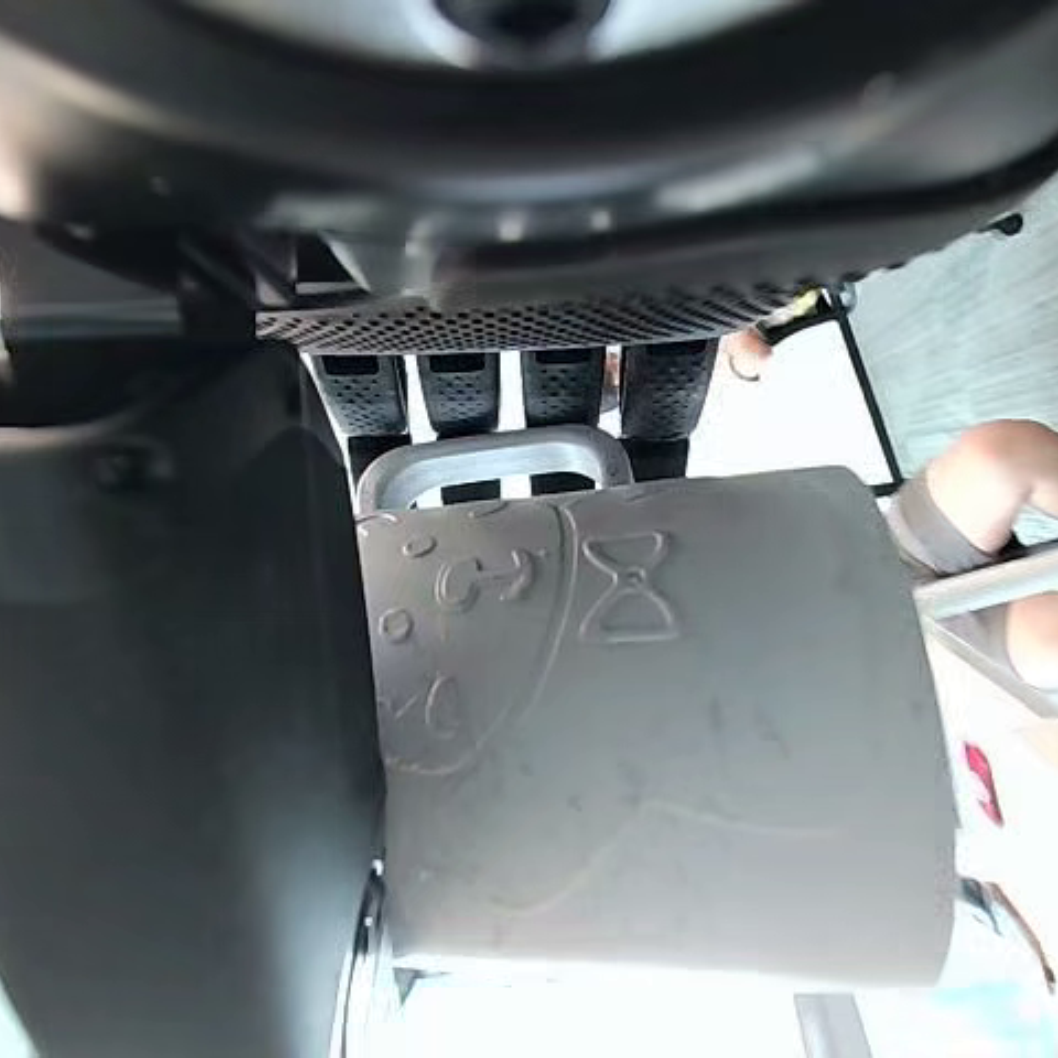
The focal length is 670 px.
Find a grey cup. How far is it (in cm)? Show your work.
Pixel: (653, 728)
Edge pixels: (656, 481), (656, 966)
Size in the image = 966 - 481 = 485 px
Actual size: about 5.6 cm
Depth = focal length * actual size / size in the image = 670 * 5.6 / 485 = 7.7 cm
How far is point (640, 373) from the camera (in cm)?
11.9
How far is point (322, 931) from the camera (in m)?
0.06
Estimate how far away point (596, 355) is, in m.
0.12
